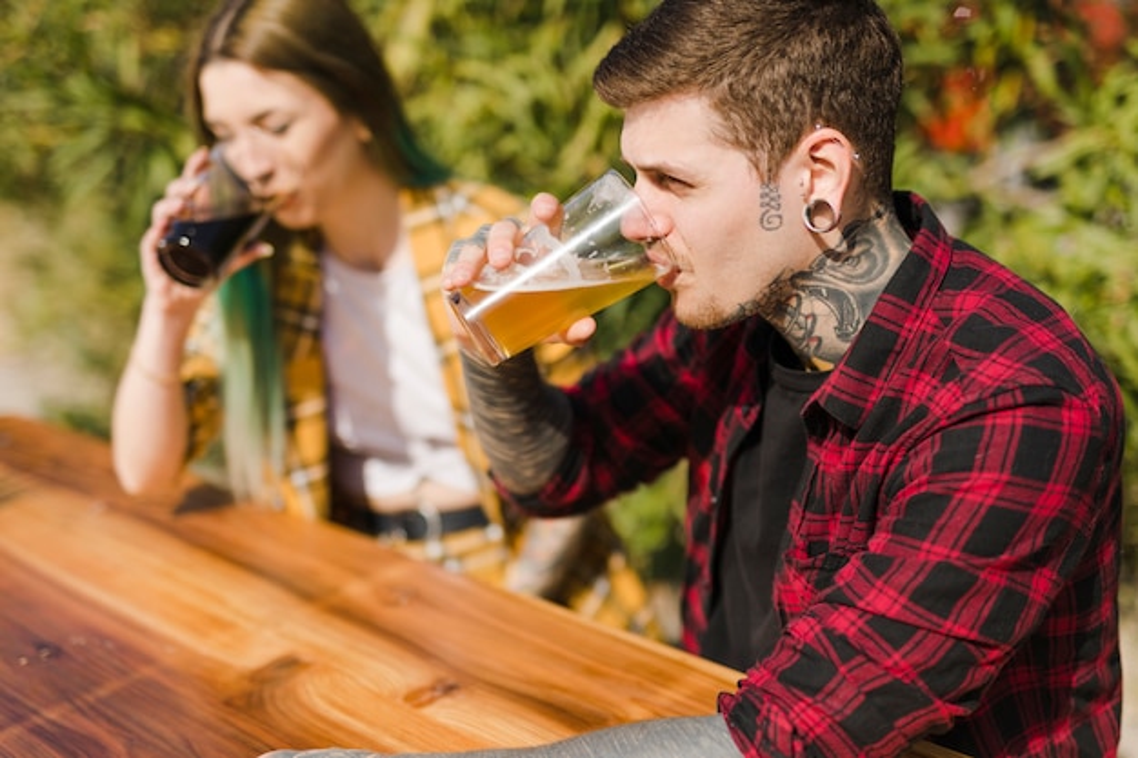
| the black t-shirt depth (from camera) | 129 cm |
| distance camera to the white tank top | 171 cm |
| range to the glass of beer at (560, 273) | 117 cm |
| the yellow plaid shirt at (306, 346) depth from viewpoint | 171 cm |
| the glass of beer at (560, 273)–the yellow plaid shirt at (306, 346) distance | 59 cm |
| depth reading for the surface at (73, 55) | 222 cm |
